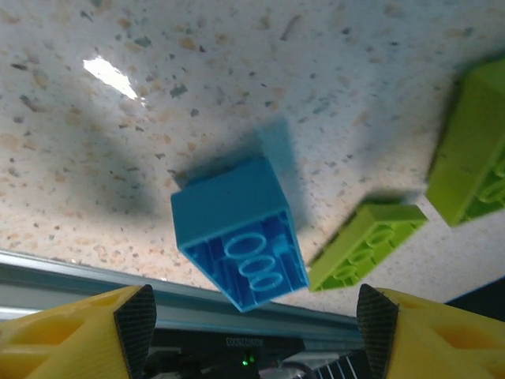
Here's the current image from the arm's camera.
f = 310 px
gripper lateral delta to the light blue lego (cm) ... left 0.6
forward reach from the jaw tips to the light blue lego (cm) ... 0.6
